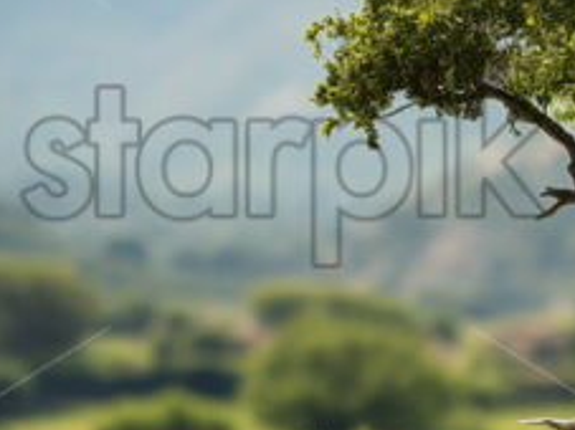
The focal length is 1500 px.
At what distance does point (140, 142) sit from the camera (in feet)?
104

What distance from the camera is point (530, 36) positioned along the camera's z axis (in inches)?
755

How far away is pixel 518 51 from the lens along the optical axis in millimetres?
19265

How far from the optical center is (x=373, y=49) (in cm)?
1894

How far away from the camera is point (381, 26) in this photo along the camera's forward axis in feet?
62.6

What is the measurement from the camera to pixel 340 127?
67.1 ft

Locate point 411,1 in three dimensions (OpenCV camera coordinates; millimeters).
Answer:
(1578, -2720, 18980)

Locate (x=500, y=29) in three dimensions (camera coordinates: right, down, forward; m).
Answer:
(2.70, -2.37, 18.99)

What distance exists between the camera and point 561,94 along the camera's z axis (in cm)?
2030

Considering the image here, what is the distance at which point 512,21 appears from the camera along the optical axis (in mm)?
18552

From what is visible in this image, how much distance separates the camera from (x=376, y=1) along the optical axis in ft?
62.9
